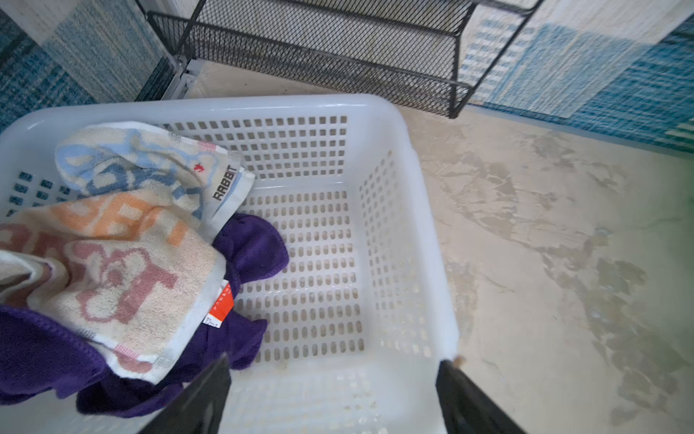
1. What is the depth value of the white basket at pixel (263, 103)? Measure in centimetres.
22.4 centimetres
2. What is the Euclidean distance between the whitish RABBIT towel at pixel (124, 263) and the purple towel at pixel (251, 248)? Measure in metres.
0.109 metres
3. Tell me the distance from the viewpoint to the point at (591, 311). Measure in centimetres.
27.6 centimetres
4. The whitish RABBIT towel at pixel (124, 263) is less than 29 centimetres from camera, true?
yes
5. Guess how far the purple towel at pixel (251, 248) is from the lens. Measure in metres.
0.270 metres
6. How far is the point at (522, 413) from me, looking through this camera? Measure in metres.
0.241 metres
